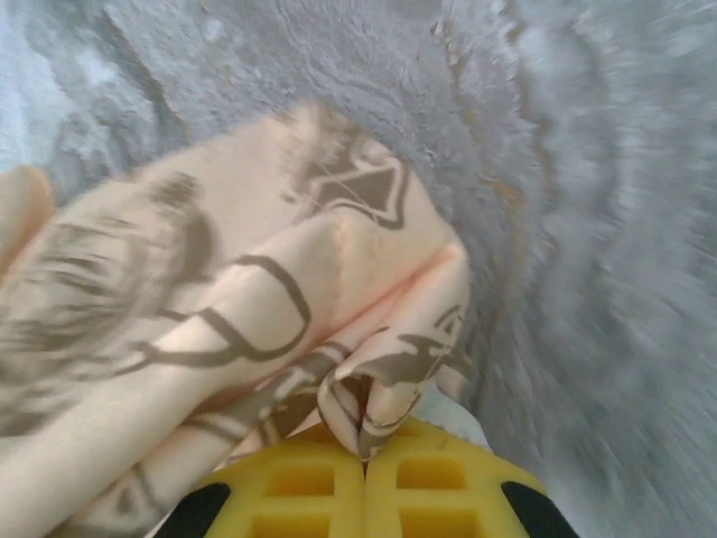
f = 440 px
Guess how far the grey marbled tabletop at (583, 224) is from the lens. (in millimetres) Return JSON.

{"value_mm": 116}

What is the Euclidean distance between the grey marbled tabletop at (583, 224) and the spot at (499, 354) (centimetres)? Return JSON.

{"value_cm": 4.1}

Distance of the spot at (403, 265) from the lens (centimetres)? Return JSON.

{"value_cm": 7.8}

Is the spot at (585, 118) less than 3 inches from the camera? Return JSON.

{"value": false}

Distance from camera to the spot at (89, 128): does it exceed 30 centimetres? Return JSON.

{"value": false}

